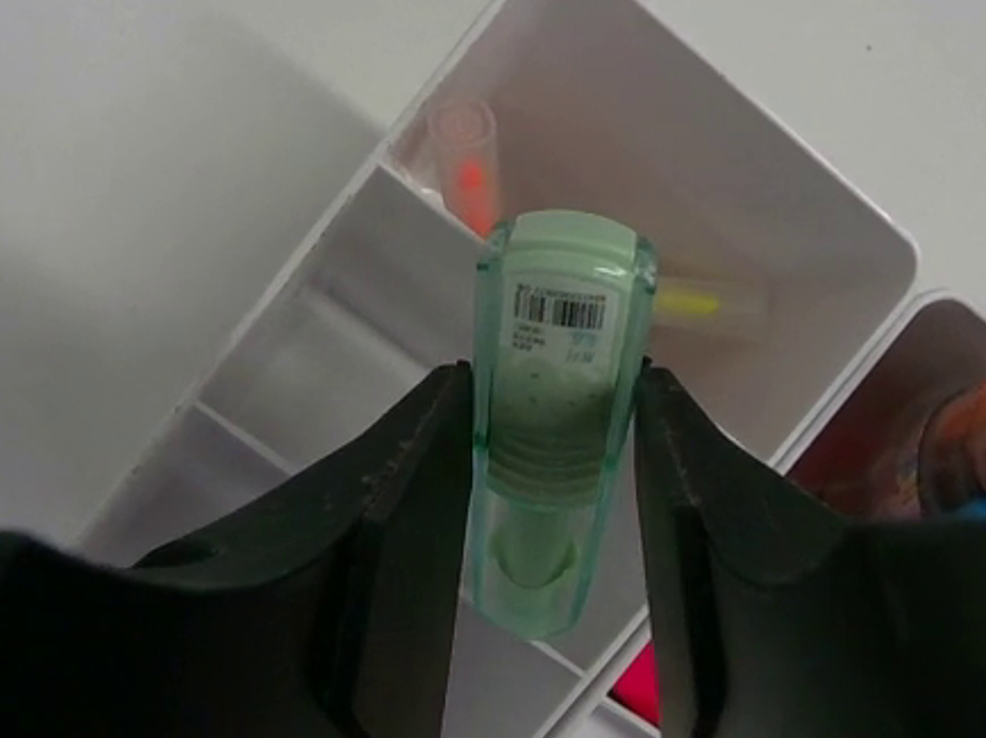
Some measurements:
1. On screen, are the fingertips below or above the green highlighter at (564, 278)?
below
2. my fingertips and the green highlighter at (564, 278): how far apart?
approx. 2.4 cm
